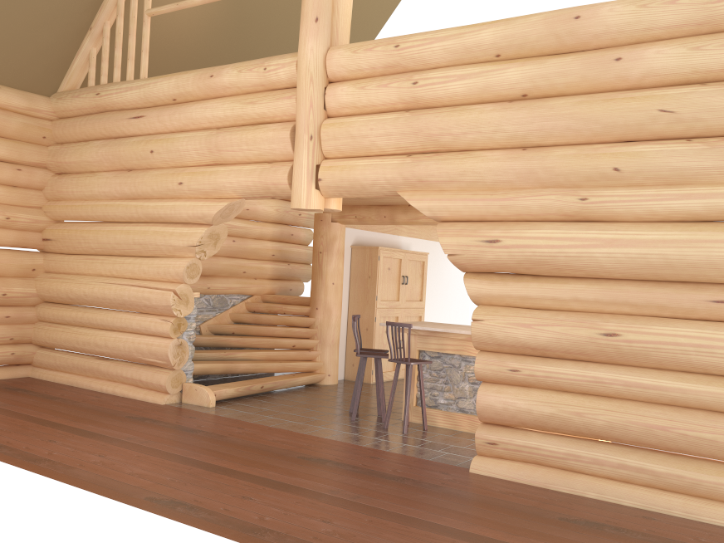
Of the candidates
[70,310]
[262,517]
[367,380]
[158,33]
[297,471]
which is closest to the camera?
[262,517]

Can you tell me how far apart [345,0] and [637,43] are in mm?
3594

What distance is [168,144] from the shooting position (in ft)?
32.4

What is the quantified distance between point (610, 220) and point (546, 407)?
181 centimetres

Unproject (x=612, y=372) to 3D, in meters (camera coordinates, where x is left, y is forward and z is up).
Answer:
(-2.22, 6.59, -0.90)

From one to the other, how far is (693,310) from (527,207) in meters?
1.74

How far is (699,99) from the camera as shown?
6281mm

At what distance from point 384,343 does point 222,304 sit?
9.79 ft

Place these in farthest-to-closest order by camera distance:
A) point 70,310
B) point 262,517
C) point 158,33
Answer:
point 158,33 → point 70,310 → point 262,517

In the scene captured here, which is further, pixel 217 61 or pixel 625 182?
pixel 217 61

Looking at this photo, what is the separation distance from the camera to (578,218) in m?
6.92

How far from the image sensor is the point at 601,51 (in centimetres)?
686

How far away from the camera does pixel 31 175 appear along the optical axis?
11.2 meters

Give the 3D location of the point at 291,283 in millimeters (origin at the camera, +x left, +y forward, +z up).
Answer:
(1315, 13755, -227)

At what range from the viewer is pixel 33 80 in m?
11.1

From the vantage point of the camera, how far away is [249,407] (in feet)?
32.5

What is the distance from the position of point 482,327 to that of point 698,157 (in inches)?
95.5

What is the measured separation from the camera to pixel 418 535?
527 centimetres

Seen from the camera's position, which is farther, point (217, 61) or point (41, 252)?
point (217, 61)

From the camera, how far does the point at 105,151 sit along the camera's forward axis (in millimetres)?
10588

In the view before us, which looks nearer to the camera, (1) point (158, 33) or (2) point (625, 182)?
(2) point (625, 182)

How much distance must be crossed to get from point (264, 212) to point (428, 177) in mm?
5765

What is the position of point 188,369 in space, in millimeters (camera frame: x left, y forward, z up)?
(2404, 10091, -1348)
